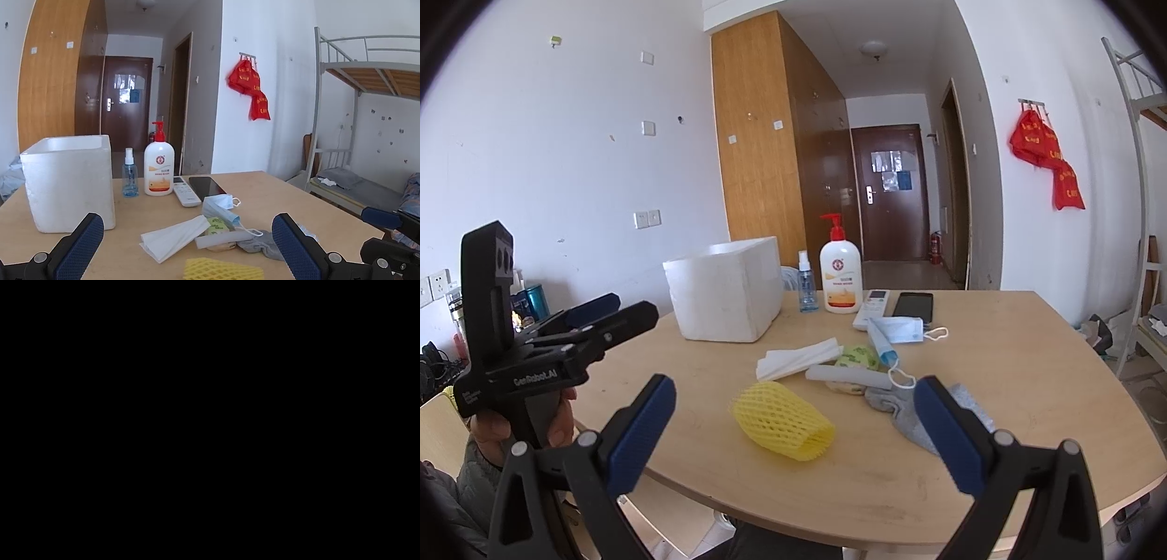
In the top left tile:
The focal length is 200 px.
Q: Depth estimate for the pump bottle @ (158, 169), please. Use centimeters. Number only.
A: 51
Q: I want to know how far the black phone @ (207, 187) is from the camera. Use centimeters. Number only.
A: 59
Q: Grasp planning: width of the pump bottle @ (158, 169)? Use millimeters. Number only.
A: 79
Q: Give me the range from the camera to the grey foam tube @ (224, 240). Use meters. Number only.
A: 0.32
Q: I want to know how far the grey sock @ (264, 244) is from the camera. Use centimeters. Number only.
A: 32
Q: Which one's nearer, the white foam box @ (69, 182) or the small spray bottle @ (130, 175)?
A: white foam box
